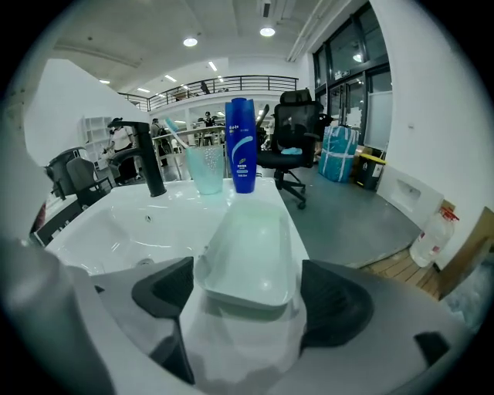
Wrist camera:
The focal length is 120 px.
- the blue bottle physical width (centimetres): 5.2
- camera range to the blue bottle (centimetres): 16.8
